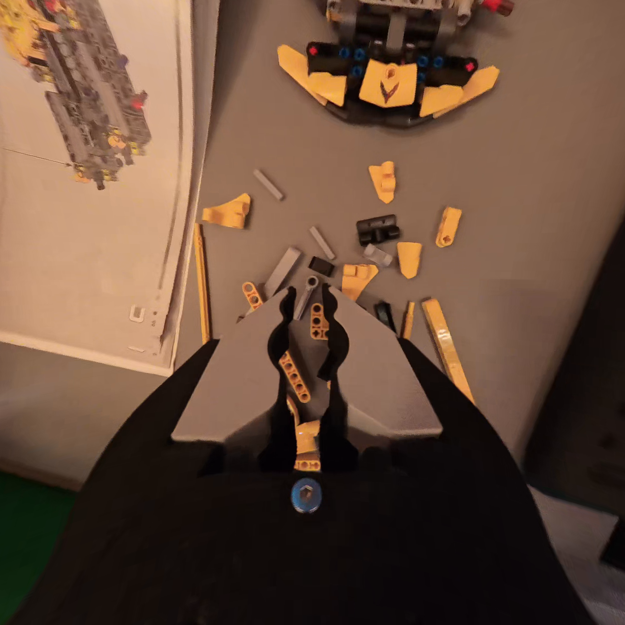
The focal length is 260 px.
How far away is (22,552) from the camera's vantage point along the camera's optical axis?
15.3 cm

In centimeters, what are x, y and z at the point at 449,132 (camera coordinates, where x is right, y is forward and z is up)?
(8.2, 15.8, 10.8)

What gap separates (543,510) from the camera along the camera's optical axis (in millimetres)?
183

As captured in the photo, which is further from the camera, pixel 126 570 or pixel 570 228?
pixel 570 228

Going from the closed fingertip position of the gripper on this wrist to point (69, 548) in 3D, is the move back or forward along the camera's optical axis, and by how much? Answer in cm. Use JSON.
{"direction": "back", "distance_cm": 10.7}

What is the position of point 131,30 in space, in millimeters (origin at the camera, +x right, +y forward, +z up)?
(-94, 136, 146)

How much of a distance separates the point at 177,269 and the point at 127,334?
58mm

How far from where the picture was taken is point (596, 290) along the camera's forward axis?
0.16m

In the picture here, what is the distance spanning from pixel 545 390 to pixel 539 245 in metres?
0.10

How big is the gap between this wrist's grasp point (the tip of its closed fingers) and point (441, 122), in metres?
0.13

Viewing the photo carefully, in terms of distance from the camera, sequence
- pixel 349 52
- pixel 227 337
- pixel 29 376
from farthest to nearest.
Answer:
1. pixel 29 376
2. pixel 349 52
3. pixel 227 337

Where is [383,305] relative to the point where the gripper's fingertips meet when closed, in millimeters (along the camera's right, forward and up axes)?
(45, 14, -10)

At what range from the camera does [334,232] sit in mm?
168

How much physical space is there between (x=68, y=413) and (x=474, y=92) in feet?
1.10

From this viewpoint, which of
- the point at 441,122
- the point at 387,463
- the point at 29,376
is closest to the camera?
the point at 387,463

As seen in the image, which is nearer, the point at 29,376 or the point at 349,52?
the point at 349,52

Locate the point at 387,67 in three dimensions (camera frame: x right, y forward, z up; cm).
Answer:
(3.6, 12.6, 11.7)

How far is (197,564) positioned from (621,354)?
22.3cm

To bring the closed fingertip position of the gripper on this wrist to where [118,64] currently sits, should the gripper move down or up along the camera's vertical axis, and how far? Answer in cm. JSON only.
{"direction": "up", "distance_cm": 12.1}

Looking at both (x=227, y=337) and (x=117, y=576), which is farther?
(x=227, y=337)

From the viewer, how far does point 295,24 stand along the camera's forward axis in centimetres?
15.4

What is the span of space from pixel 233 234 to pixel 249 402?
0.13 m

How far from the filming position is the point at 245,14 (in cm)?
15.5

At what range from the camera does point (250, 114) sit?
161 mm

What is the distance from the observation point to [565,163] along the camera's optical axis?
157 mm

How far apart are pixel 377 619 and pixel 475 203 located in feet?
0.62

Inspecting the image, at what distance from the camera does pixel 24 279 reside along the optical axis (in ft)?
0.59
